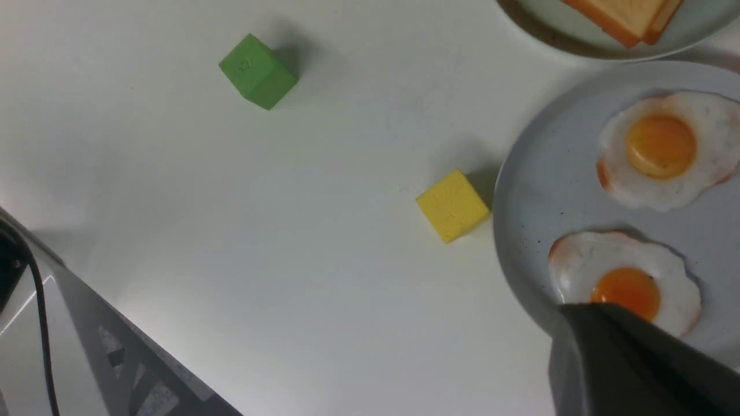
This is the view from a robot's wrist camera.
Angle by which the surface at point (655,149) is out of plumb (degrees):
87°
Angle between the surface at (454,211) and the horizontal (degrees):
1°
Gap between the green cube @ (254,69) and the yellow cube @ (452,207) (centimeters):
14.3 cm
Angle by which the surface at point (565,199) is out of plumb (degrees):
89°
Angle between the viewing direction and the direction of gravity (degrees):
20°
